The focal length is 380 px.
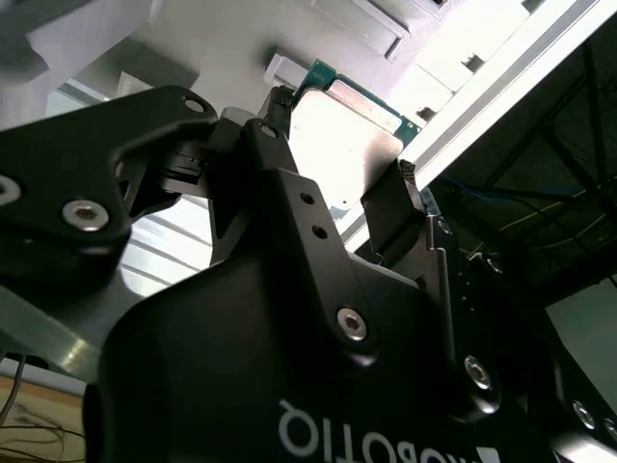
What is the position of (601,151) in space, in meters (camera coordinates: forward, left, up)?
(0.867, -0.677, 0.180)

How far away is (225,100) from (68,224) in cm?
20.3

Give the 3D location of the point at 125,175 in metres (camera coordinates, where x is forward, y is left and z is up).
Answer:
(0.086, 0.041, 0.013)

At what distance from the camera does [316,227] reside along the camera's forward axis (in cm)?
8.7

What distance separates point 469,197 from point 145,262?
45.34 inches

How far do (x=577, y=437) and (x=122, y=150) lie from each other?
11.7 centimetres

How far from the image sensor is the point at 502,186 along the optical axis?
4.037 ft

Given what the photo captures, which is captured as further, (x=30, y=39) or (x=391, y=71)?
(x=391, y=71)

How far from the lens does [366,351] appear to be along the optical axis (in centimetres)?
6.6

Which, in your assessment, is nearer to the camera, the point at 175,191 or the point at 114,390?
the point at 114,390

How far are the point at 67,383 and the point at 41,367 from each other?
0.073 metres

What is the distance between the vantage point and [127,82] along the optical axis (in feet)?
0.654

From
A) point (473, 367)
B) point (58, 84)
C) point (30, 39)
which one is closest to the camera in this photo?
point (473, 367)

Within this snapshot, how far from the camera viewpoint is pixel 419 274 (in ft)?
0.362

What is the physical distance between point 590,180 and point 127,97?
1118mm

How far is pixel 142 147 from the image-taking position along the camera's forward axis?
86 mm

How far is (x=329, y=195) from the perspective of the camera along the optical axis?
0.531 ft

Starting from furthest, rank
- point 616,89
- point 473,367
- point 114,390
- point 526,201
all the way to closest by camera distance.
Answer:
point 526,201, point 616,89, point 473,367, point 114,390

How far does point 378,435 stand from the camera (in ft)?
0.209

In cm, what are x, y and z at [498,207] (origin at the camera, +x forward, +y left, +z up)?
(130.1, -65.8, 7.7)

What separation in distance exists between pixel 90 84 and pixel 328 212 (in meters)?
0.226

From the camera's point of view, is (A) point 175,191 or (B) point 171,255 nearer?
(A) point 175,191

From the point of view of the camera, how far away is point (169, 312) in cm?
6.3
